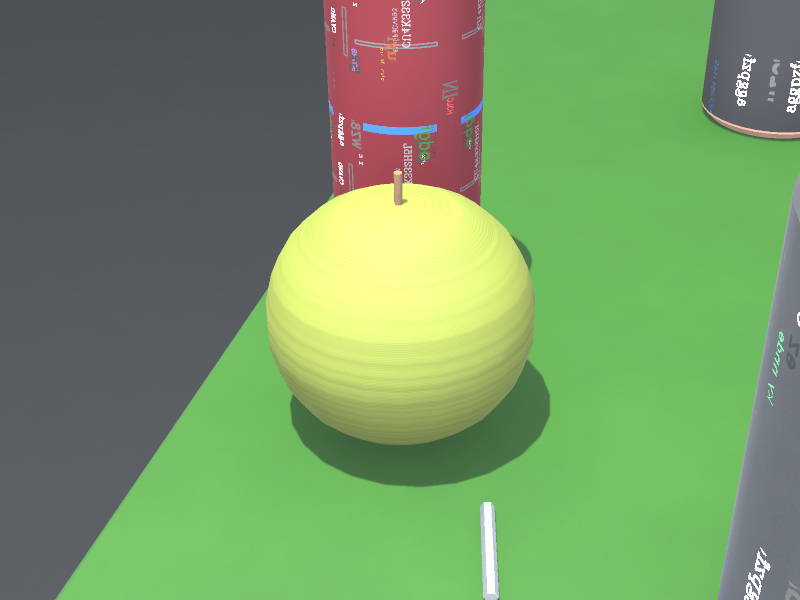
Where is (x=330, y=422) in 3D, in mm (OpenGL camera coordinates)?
(-21, -37, -357)

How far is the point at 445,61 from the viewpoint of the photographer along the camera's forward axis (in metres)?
0.376

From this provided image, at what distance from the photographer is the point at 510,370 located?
35.1cm

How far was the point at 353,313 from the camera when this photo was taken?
33.1 cm

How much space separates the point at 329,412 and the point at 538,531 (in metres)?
0.070

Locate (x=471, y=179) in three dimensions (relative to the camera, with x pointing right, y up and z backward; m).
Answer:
(0.025, 0.042, -0.408)

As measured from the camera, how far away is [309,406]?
35.5 cm

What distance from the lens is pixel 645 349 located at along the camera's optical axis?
418mm

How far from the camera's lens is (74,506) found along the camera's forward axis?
4.069 ft

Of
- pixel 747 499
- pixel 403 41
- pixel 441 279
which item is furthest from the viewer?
pixel 403 41

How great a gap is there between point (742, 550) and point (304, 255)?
0.480 ft

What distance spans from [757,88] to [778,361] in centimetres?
32.6

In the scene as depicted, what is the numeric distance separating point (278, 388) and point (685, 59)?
351 millimetres

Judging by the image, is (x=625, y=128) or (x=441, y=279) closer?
(x=441, y=279)

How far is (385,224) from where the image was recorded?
341 millimetres

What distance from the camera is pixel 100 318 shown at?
1.538m

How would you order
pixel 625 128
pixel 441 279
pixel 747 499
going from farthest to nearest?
1. pixel 625 128
2. pixel 441 279
3. pixel 747 499

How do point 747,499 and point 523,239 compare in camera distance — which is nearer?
point 747,499

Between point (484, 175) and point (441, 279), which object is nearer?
point (441, 279)

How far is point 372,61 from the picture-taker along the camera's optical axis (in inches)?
14.74

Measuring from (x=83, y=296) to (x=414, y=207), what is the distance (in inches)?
51.49

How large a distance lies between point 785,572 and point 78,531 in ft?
3.440

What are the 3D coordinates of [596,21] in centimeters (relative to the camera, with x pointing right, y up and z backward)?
(11.6, 16.4, -69.7)
